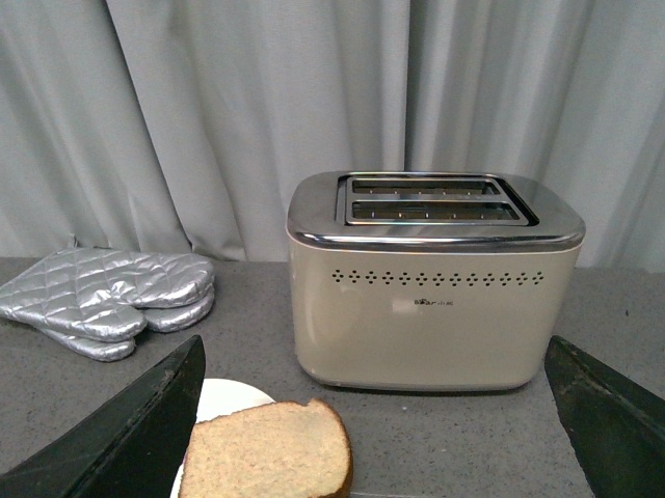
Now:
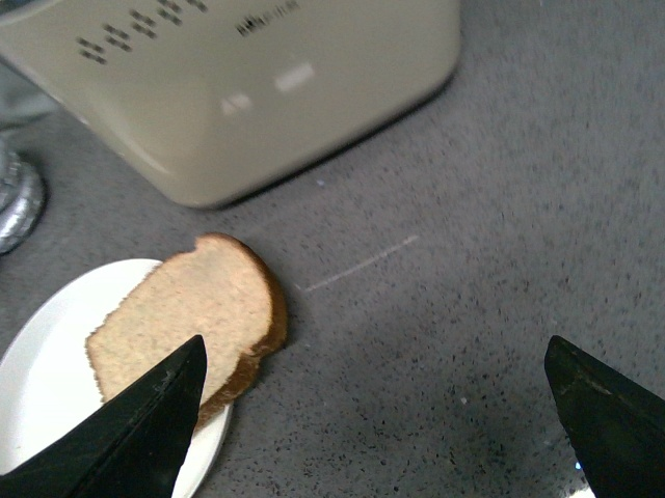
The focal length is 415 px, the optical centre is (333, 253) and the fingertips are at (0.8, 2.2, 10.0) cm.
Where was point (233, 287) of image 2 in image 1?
[322, 447]
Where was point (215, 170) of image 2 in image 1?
[343, 360]
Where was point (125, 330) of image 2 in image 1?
[225, 434]
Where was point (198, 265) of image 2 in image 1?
[303, 417]
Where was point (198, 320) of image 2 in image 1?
[286, 456]
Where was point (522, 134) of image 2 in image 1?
[567, 453]
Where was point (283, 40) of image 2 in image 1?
[432, 315]
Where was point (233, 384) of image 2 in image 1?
out of view
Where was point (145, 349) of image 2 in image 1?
[235, 455]
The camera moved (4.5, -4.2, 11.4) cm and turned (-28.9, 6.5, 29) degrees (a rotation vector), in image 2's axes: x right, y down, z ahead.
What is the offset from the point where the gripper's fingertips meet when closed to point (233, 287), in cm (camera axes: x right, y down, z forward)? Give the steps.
In image 1: (322, 447)
Lens distortion: small
Corrected for the turn = (322, 447) rotated by (28.9, -6.5, -29) degrees = (316, 227)
Disparity in x = 316 - 233 = 83 px
Pixels from centre = 316 - 333 = -17 px
Depth = (focal length * move right - pixels from centre * move ahead) / disparity = (415 * 4.5 - (-17) * 11.4) / 83 = (1867.5 - (-193.8)) / 83 = 2061.3 / 83 = 24.8 cm
Right of the camera = (x - centre x) * depth / focal length = (233 - 333) * 24.8 / 415 = -6.0 cm
Down from the camera = (y - centre y) * depth / focal length = (287 - 253) * 24.8 / 415 = 2.0 cm
From the fingertips = (right, down, depth) - fingertips = (-6.0, 2.0, 24.8) - (0.8, 2.2, 10.0) = (-6.8, -0.2, 14.8) cm
Between the fingers? no
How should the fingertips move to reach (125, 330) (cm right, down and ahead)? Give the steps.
In image 1: (225, 434)
Lens distortion: small
Corrected for the turn = (225, 434) rotated by (28.9, -6.5, -29) degrees = (233, 262)
Disparity in x = 233 - 125 = 108 px
Pixels from centre = 233 - 333 = -100 px
Depth = (focal length * move right - pixels from centre * move ahead) / disparity = (415 * 4.5 - (-100) * 11.4) / 108 = (1867.5 - (-1140)) / 108 = 3007.5 / 108 = 27.8 cm
Right of the camera = (x - centre x) * depth / focal length = (125 - 333) * 27.8 / 415 = -13.9 cm
Down from the camera = (y - centre y) * depth / focal length = (330 - 253) * 27.8 / 415 = 5.2 cm
From the fingertips = (right, down, depth) - fingertips = (-13.9, 5.2, 27.8) - (0.8, 2.2, 10.0) = (-14.7, 3.0, 17.8) cm
Between the fingers? no
